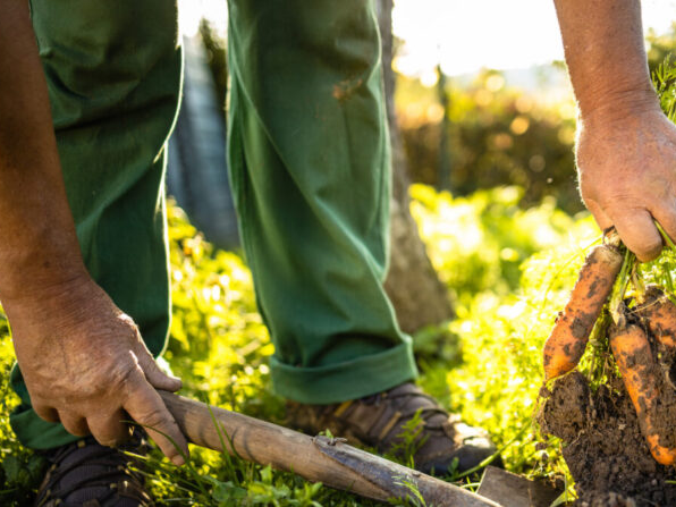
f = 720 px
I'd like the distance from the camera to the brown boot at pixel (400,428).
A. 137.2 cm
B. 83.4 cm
B.
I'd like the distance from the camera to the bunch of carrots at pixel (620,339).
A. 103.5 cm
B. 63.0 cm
B.
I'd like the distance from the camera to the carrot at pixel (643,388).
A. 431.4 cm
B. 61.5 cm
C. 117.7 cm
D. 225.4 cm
B.
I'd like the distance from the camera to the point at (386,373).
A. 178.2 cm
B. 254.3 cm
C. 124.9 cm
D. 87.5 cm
D.
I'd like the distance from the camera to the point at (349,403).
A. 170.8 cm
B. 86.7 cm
B.
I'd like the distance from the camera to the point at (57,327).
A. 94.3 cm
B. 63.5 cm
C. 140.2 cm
B.
